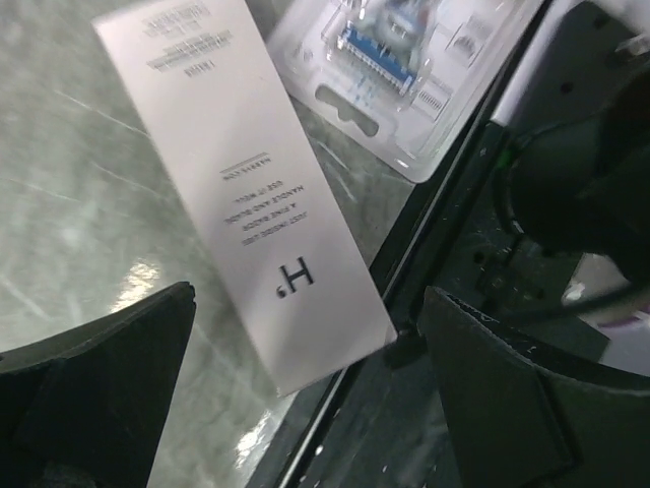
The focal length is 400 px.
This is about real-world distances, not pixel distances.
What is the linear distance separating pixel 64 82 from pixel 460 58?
190 millimetres

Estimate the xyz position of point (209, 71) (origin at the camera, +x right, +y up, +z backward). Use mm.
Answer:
(-44, 68, -154)

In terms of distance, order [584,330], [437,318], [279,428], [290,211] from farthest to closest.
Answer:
1. [584,330]
2. [279,428]
3. [290,211]
4. [437,318]

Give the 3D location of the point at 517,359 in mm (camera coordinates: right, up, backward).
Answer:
(39, -23, -80)

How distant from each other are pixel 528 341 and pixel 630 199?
5.7 cm

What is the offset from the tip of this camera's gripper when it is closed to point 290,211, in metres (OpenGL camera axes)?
(-0.007, 0.032, -0.013)

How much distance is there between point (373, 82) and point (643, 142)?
0.394 feet

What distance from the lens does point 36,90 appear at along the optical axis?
17.6cm

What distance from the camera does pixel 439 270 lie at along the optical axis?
20.5cm

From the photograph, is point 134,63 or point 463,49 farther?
point 463,49

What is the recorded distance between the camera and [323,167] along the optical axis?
19.7cm

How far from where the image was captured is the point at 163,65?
15.2cm

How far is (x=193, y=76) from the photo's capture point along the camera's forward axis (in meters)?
0.15

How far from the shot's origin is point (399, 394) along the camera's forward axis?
20.5cm

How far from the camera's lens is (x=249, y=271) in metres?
0.16

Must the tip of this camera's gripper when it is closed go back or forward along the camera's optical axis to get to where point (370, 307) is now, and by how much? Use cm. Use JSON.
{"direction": "forward", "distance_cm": 2.0}

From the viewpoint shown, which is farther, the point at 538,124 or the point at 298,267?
the point at 538,124

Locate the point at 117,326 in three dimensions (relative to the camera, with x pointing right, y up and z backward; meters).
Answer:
(-0.051, -0.020, -0.098)

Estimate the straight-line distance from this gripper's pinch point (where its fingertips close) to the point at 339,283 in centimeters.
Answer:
2.2

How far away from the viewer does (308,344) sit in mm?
166

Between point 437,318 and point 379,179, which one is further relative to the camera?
point 379,179

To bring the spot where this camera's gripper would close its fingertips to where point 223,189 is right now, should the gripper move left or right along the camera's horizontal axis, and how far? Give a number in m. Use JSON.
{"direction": "left", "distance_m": 0.034}

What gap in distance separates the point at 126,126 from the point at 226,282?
90 millimetres

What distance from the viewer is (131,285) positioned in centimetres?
18.6

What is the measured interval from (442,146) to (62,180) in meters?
0.18

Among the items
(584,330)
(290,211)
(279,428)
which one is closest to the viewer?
(290,211)

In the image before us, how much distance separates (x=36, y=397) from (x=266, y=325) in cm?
9.9
